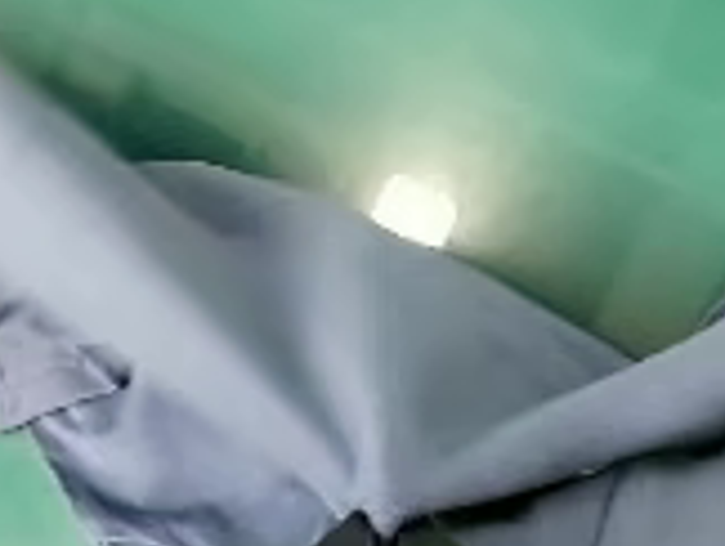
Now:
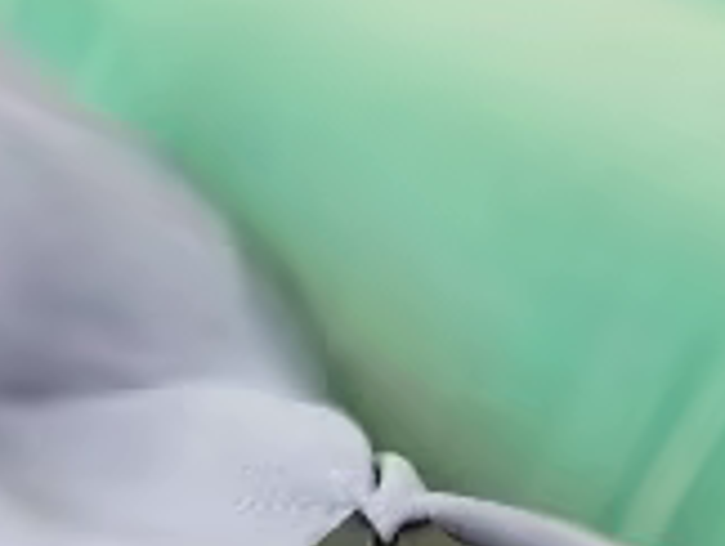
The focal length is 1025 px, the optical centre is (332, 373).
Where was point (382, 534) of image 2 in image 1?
on the gripper
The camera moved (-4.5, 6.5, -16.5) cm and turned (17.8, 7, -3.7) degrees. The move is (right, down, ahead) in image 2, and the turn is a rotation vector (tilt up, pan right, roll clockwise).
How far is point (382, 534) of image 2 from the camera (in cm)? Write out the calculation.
In image 1: it moves with the camera, so can't triangulate
Estimated depth ~ 15.2 cm
